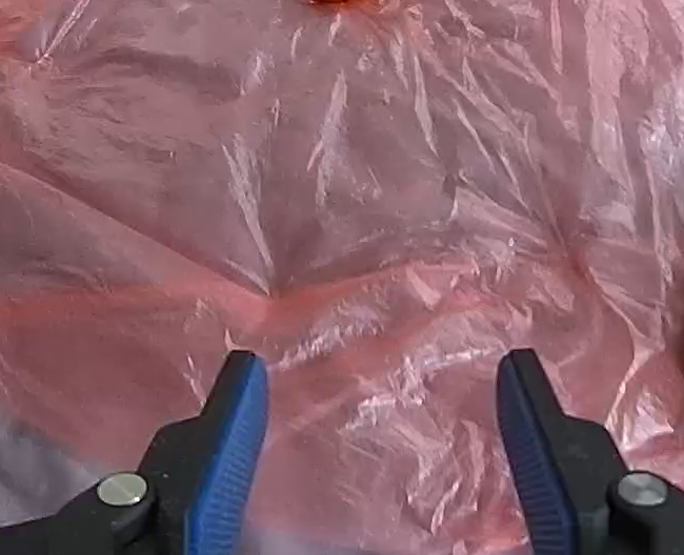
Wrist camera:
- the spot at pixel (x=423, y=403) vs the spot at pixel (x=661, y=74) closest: spot at pixel (x=423, y=403)
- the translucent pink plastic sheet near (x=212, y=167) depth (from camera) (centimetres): 26.6
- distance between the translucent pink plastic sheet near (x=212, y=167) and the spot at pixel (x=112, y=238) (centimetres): 5.1
